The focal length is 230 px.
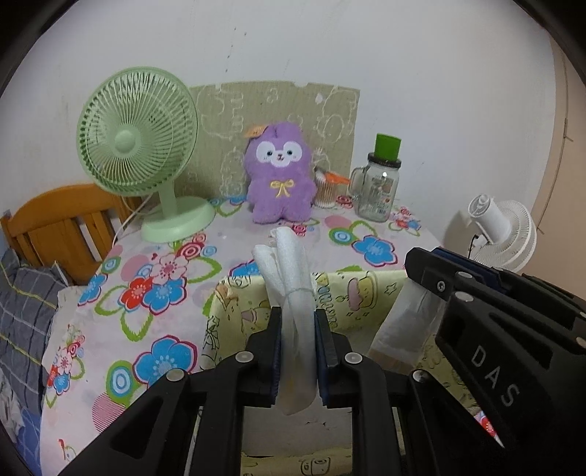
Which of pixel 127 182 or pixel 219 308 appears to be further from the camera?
pixel 127 182

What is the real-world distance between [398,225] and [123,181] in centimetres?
55.0

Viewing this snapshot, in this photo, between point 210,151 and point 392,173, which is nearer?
point 392,173

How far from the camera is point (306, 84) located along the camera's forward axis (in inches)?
15.64

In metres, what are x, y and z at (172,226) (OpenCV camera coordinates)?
(-0.241, -0.058, 0.395)

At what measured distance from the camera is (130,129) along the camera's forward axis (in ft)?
0.705

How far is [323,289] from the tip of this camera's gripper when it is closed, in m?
0.075

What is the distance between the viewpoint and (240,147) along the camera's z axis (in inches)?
18.74

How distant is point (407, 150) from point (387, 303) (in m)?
0.498

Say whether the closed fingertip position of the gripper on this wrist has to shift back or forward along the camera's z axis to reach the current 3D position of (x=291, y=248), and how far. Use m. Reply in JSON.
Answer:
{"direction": "back", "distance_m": 0.028}

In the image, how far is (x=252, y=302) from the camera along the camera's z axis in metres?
0.200

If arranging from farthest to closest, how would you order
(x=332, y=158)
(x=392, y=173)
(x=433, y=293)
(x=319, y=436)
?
(x=332, y=158) > (x=392, y=173) > (x=319, y=436) > (x=433, y=293)

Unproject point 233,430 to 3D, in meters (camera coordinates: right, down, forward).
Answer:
(-0.016, 0.044, 0.043)

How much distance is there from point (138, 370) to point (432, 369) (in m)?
0.316

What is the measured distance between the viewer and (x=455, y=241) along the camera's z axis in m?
0.752

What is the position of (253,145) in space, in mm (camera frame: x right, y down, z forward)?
(-85, -226, 419)

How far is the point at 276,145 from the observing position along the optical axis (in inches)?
16.40

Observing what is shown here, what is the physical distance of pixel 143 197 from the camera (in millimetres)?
499

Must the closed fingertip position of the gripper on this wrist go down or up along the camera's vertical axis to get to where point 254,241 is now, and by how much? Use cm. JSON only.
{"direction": "up", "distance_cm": 6.1}

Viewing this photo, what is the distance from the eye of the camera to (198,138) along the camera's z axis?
0.444 meters

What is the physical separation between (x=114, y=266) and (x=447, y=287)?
47.6cm

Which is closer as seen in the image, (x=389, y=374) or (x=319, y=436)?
(x=389, y=374)

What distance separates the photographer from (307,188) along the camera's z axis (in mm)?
437

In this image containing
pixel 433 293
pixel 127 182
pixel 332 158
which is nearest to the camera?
pixel 433 293

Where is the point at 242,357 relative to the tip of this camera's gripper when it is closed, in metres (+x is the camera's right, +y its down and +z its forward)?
(-0.019, 0.002, -0.057)

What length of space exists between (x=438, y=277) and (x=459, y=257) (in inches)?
1.19

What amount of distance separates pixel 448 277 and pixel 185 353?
0.265m
